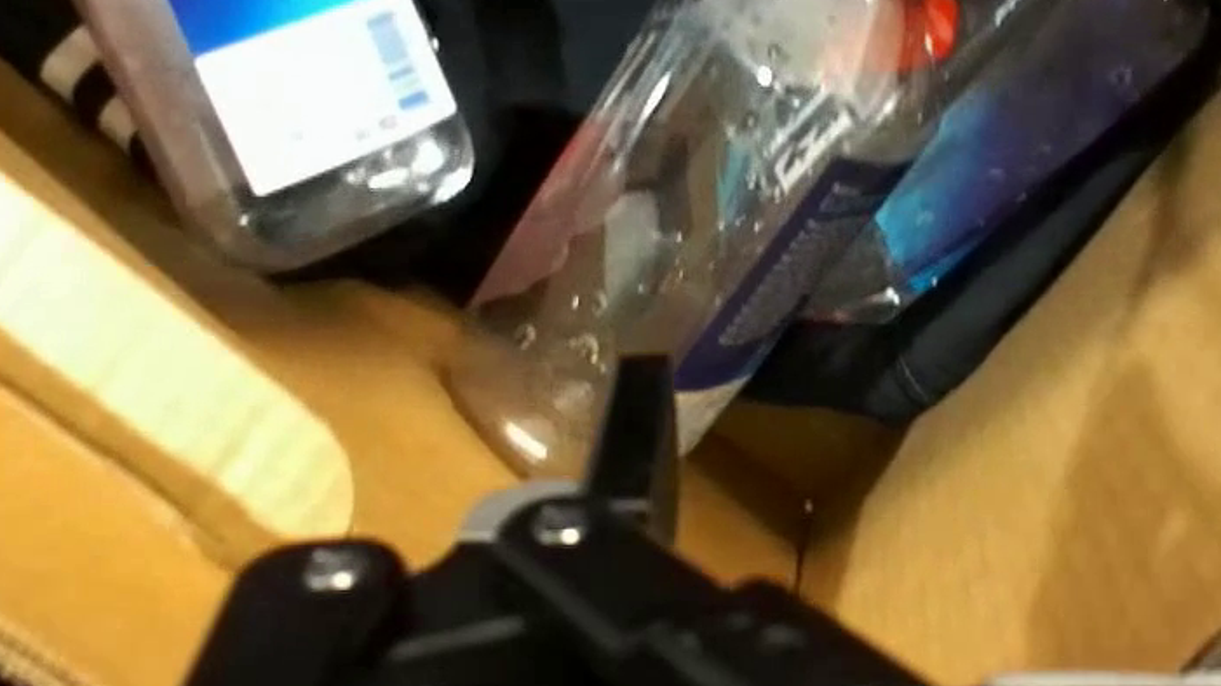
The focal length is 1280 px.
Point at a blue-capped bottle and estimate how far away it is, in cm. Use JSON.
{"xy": [765, 112], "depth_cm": 29.7}
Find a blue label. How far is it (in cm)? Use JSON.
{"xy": [843, 199], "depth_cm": 31.0}
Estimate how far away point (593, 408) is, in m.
0.352
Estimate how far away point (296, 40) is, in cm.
29.4
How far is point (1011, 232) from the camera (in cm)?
38.6
